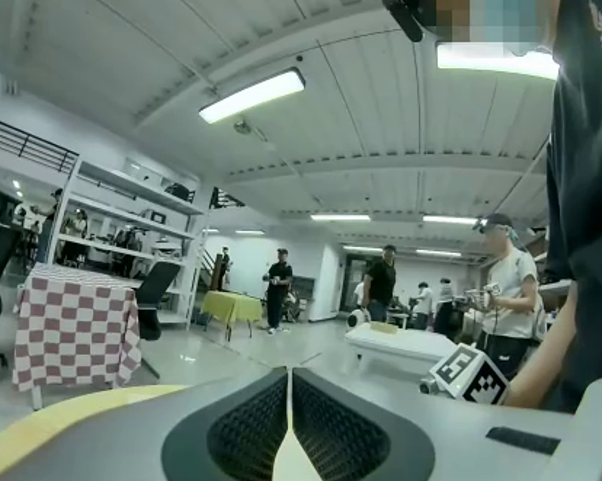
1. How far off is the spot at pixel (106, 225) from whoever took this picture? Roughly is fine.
5.8 m
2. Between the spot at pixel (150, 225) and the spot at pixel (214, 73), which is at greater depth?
The spot at pixel (150, 225)
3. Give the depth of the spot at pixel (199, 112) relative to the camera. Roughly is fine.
2.0 m
